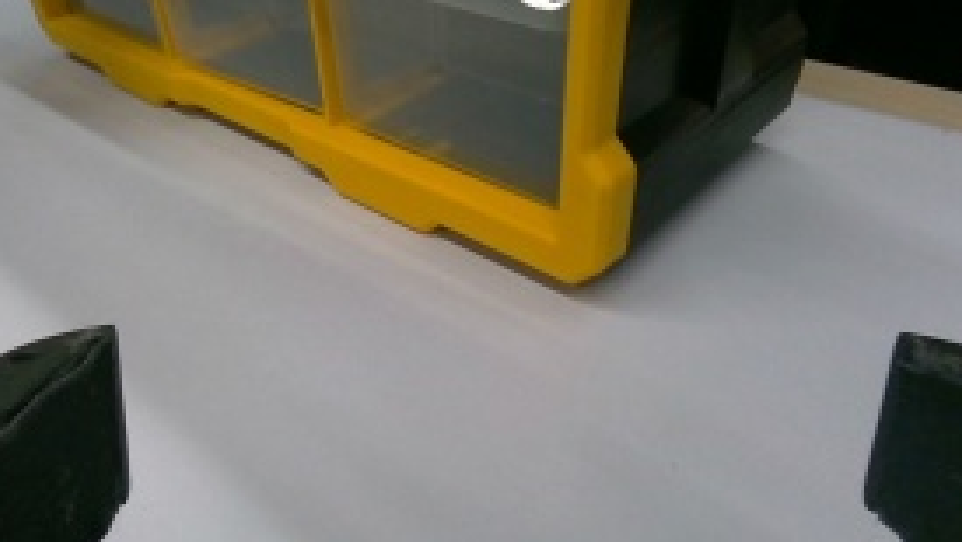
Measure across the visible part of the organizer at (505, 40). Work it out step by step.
Actual span ≈ 33.2 cm
Edges: (113, 78), (795, 78)
Span in pixels = 795 - 113 = 682 px
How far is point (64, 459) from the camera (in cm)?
7.6
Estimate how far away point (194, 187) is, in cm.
33.0
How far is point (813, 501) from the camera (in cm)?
19.1
